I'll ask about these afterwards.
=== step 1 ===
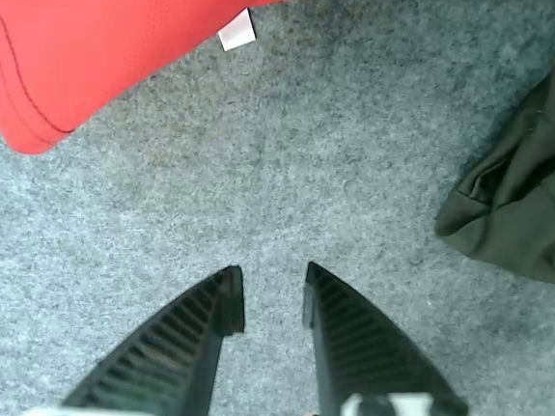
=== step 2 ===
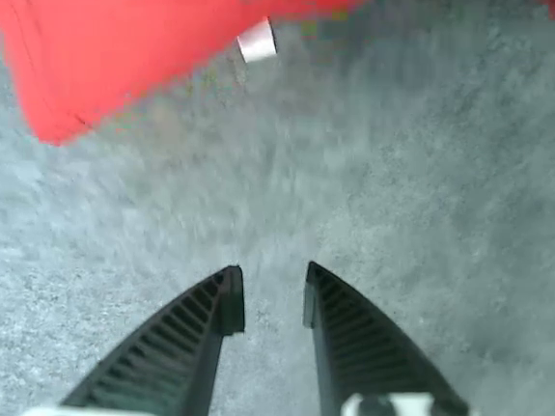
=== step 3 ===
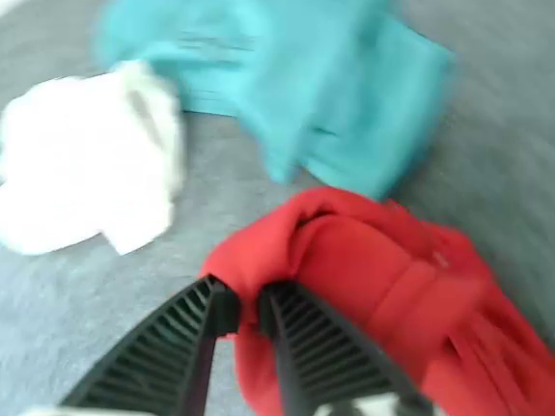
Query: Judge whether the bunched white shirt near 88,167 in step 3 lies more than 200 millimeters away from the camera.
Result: yes
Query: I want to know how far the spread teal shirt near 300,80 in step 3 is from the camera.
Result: 273 millimeters
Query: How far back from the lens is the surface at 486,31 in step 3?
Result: 278 millimeters
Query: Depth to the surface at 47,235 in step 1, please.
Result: 211 millimeters
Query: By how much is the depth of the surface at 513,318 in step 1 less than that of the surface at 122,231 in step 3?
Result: 84 millimeters
